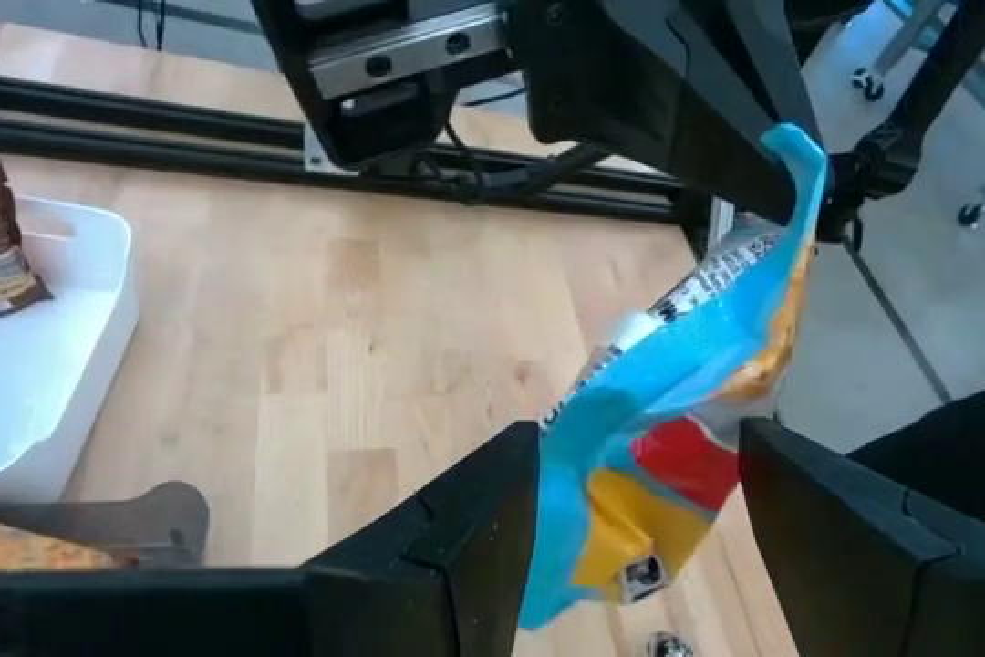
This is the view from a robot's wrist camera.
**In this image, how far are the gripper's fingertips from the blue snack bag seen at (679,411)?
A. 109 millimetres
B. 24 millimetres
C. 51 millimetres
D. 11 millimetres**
D

